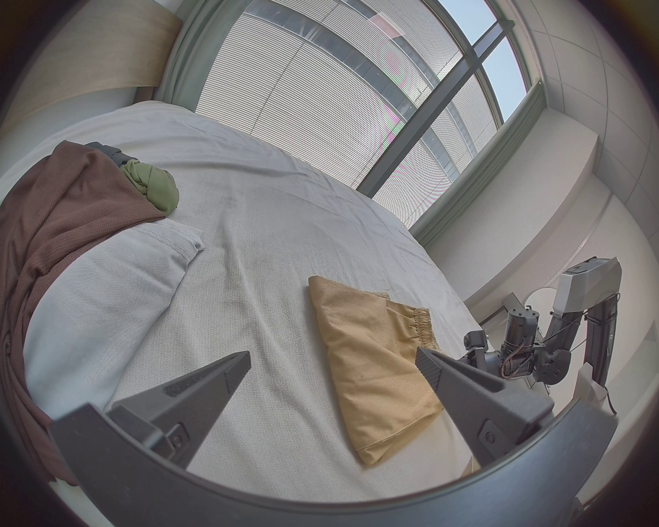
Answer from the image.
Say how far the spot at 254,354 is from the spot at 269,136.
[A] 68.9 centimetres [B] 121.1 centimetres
B
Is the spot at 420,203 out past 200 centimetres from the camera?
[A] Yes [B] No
B
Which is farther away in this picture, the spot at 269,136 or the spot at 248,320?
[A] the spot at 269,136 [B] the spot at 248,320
A
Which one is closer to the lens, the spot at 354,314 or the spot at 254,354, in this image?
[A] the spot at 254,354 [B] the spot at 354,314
A
